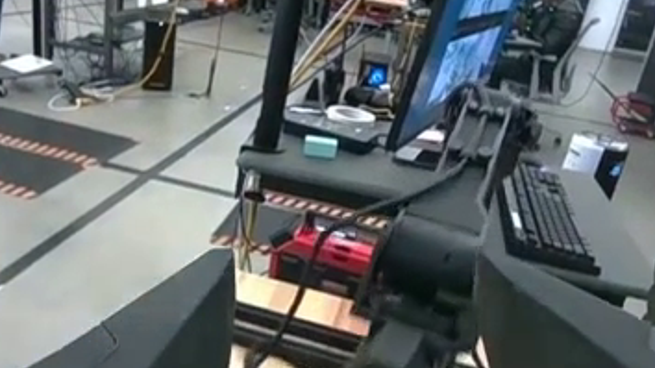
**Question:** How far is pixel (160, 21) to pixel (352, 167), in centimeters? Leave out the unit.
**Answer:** 392.2

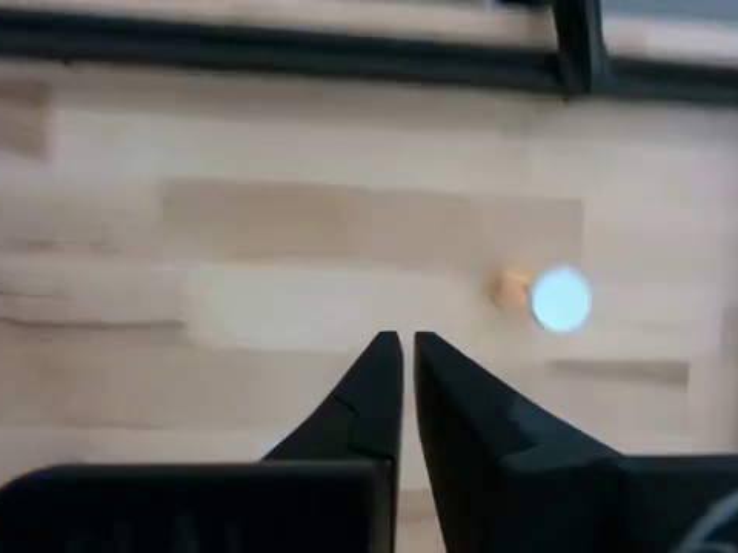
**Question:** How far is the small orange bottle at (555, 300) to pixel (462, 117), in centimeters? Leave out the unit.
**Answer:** 11.0

